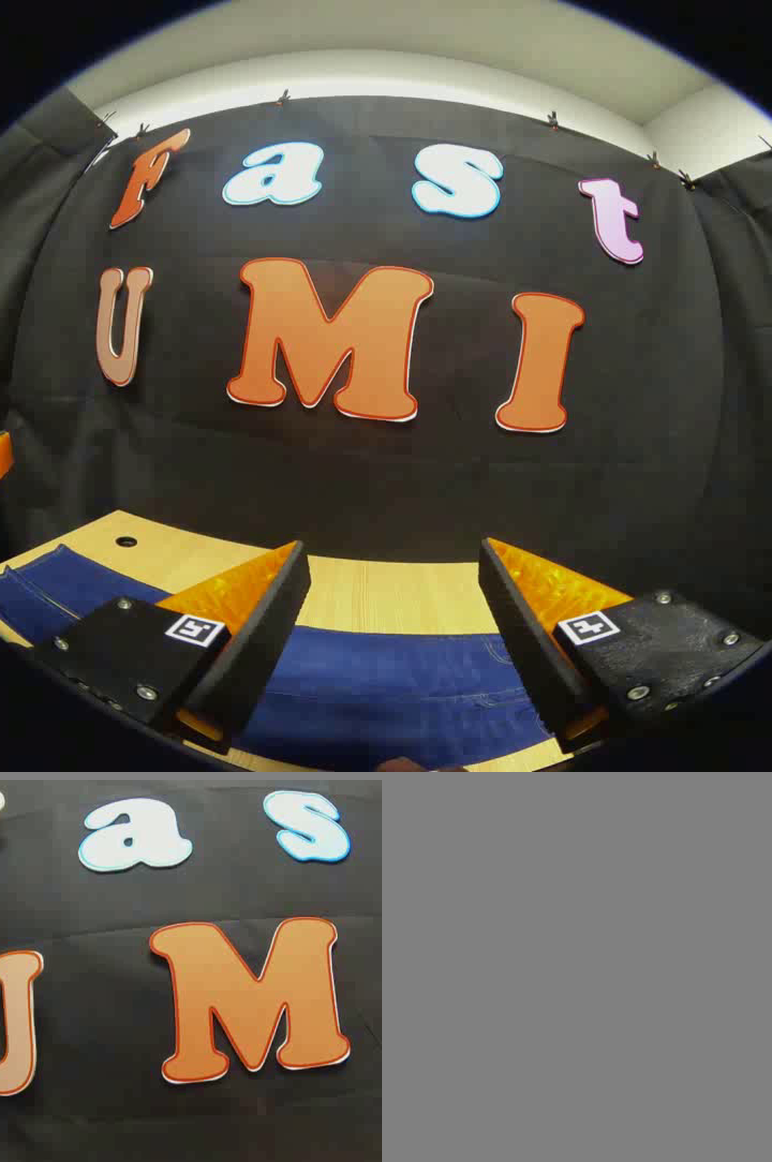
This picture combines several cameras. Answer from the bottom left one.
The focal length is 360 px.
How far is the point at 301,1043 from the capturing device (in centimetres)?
68.7

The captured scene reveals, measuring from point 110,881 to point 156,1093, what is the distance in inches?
19.93

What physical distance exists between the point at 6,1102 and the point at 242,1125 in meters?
0.50

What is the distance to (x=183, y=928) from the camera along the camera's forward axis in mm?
714

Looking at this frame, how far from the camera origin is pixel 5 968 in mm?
660

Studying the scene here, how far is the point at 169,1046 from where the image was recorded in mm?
672

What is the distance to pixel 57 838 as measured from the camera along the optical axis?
76.0 centimetres

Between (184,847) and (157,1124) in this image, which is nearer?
(157,1124)

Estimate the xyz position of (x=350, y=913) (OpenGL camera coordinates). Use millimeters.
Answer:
(375, 163, -771)

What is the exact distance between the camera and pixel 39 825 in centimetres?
77.4

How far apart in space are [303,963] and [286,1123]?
0.38m

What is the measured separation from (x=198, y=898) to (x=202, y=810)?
291 mm

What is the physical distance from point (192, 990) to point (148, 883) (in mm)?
280

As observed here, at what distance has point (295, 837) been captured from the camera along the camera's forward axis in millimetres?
828

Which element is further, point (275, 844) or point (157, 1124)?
point (275, 844)

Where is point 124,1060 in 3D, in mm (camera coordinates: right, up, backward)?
(-125, -193, -651)

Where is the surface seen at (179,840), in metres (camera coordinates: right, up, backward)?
(-0.012, 0.346, -0.787)

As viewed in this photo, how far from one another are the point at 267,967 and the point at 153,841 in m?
0.41

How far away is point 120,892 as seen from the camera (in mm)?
730

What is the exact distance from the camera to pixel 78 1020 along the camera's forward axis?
0.66 metres
